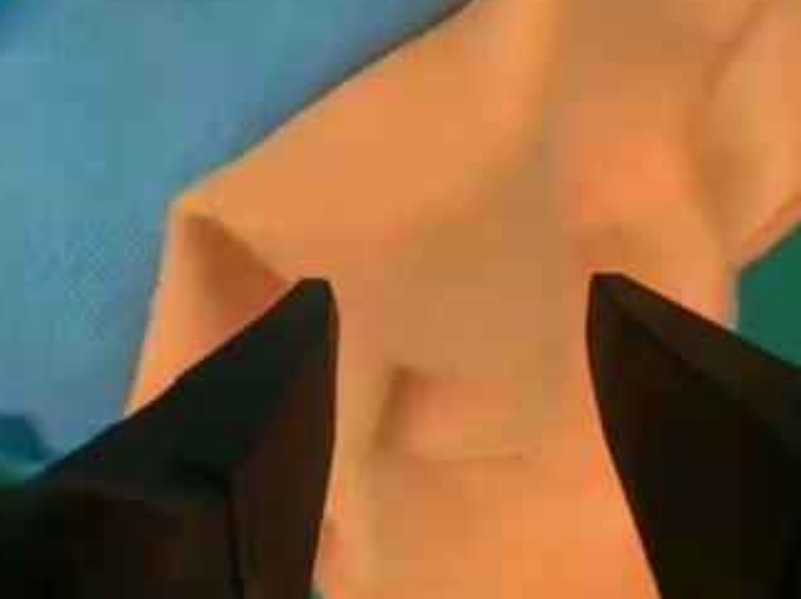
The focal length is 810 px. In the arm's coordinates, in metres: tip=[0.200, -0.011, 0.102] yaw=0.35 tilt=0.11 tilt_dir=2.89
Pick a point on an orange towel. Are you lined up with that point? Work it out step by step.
Orange towel: pixel (583, 167)
Where the gripper would land: (457, 248)
Error right in the picture ~ 0.023 m
Error up in the picture ~ 0.010 m
Picture right, in the arm's axes = (cos(yaw), sin(yaw)) = (cos(0.35), sin(0.35)) = (0.939, 0.343)
Picture up, in the arm's axes = (-sin(yaw), cos(yaw)) = (-0.343, 0.939)
Move = error right * picture right + error up * picture up = 0.023 * (0.939, 0.343) + 0.010 * (-0.343, 0.939) = (0.018, 0.017) m
New position = tip + move = (0.200, -0.011) + (0.018, 0.017) = (0.218, 0.006) m
Distance to move = sqrt(0.018**2 + 0.017**2) = 0.025 m
Lined up (within 0.02 m)? 0.025 >= 0.02, so no
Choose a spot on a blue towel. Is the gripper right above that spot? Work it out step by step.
Blue towel: pixel (38, 118)
Where the gripper would land: (457, 248)
Error right in the picture ~ -0.075 m
Error up in the picture ~ 0.021 m
Picture right, in the arm's axes = (cos(yaw), sin(yaw)) = (cos(0.35), sin(0.35)) = (0.939, 0.343)
Picture up, in the arm's axes = (-sin(yaw), cos(yaw)) = (-0.343, 0.939)
Move = error right * picture right + error up * picture up = -0.075 * (0.939, 0.343) + 0.021 * (-0.343, 0.939) = (-0.078, -0.006) m
New position = tip + move = (0.200, -0.011) + (-0.078, -0.006) = (0.122, -0.017) m
Distance to move = sqrt((-0.078)**2 + (-0.006)**2) = 0.078 m
Lined up (within 0.02 m)? 0.078 >= 0.02, so no
